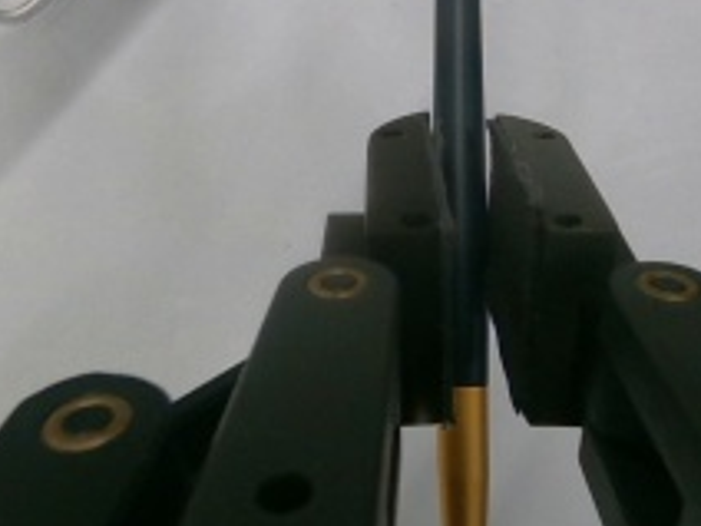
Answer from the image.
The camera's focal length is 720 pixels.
<question>What's the distance from my viewpoint to the spot at pixel (606, 61)?</question>
<answer>18.5 cm</answer>
<question>What's the distance from my viewpoint to the spot at pixel (573, 517)?</question>
<answer>15.9 cm</answer>
<question>What's the distance from my viewpoint to the spot at pixel (603, 97)?</question>
<answer>18.3 cm</answer>
<question>What's the distance from my viewpoint to the spot at pixel (477, 431)?</question>
<answer>9.6 cm</answer>
<question>What's the distance from my viewpoint to the spot at pixel (388, 110)?</question>
<answer>18.3 cm</answer>
<question>What's the distance from my viewpoint to the spot at pixel (100, 110)?</question>
<answer>18.3 cm</answer>
<question>How far does the camera sit from the spot at pixel (289, 226)?</question>
<answer>17.6 cm</answer>
<question>What is the direct line distance between the spot at pixel (477, 431) and the spot at pixel (388, 110)?</question>
<answer>10.7 cm</answer>
